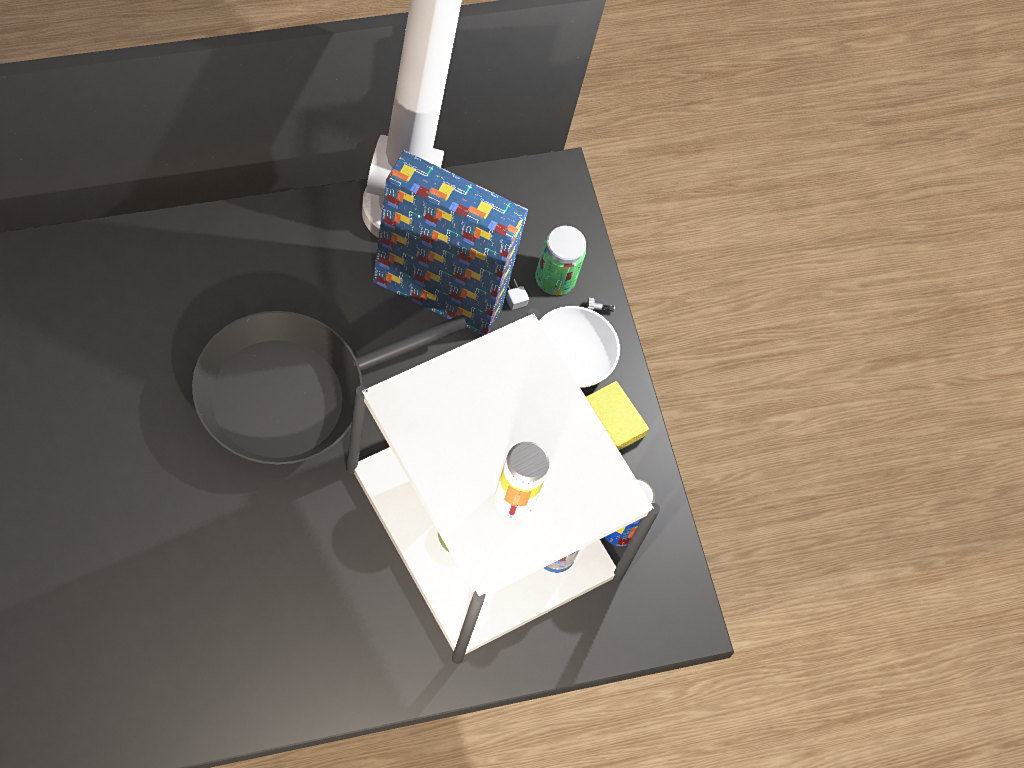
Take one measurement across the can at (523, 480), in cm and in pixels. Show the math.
Actual size ≈ 5.2 cm
Endpoints: (501, 473), (541, 486)
Apparent size = √((541 − 501)² + (486 − 473)²) = 42 px
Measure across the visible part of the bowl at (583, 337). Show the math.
Actual size ≈ 12.0 cm
Endpoints: (565, 307), (607, 375)
Apparent size = √((607 − 565)² + (375 − 307)²) = 80 px
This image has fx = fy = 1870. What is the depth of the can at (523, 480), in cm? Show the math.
Depth = focal length × actual size ÷ apparent size = 1870 × 5.2 ÷ 42 = 231.5 cm
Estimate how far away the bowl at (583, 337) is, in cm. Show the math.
Depth = focal length × actual size ÷ apparent size = 1870 × 12.0 ÷ 80 = 280.5 cm
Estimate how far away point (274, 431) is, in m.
2.663
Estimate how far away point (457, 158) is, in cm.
302.5
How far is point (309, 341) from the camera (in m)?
2.720
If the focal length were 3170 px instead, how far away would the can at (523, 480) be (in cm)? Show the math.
Depth = focal length × actual size ÷ apparent size = 3170 × 5.2 ÷ 42 = 392.5 cm
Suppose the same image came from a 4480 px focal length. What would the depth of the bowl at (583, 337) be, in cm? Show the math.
Depth = focal length × actual size ÷ apparent size = 4480 × 12.0 ÷ 80 = 672.0 cm
